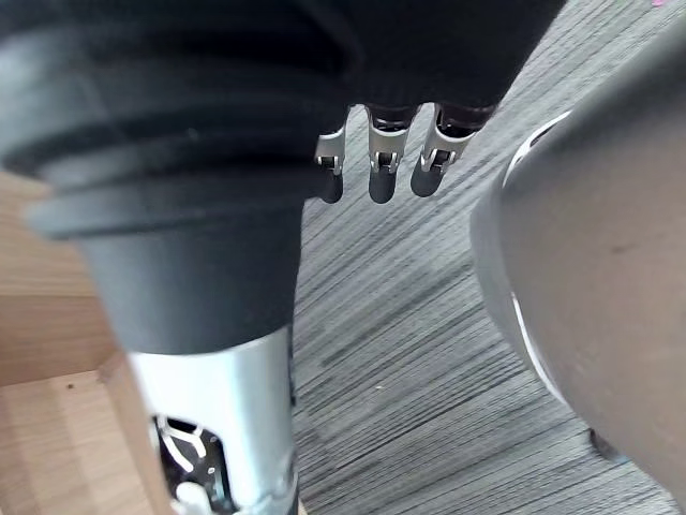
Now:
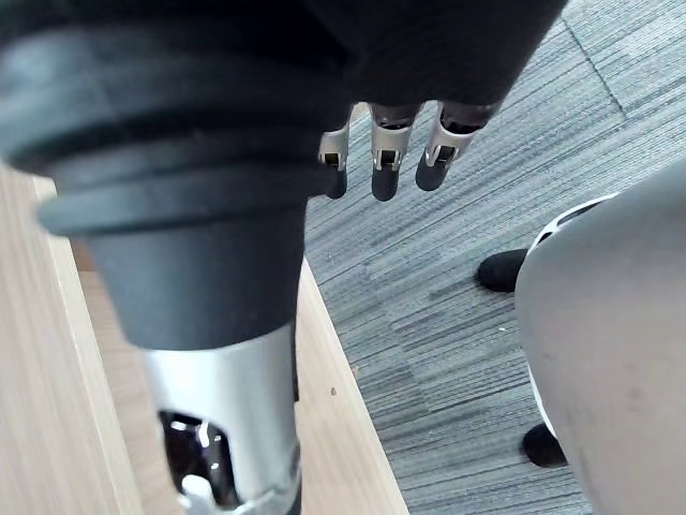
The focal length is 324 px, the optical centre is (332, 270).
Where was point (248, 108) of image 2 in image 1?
on the gripper
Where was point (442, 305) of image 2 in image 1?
[330, 371]
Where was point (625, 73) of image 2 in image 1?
hidden
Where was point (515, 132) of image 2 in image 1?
[362, 222]
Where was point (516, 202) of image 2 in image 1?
[371, 279]
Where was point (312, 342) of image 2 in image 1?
hidden
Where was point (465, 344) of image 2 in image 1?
[352, 405]
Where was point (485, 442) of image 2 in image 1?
[378, 492]
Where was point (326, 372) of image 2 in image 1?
hidden
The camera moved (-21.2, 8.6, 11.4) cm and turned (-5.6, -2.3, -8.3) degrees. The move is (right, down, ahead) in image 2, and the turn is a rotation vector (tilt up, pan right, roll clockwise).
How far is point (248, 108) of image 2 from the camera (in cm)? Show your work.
In image 1: it moves with the camera, so can't triangulate
Depth ≈ 4.1 cm
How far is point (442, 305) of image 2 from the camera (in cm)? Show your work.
In image 1: (330, 371)
Lens distortion: small
Without the rotation = (330, 371) rotated by (5.6, 2.3, 8.3) degrees = (331, 337)
Shift in x = 331 - 442 = -111 px
Pixels from centre = 331 - 332 = -1 px
Depth = (focal length × move right - pixels from centre × move ahead) / shift = (324 × (-21.2) - (-1) × 11.4) / (-111) = (-6868.8 - (-11.4)) / (-111) = -6857.4 / (-111) = 61.8 cm
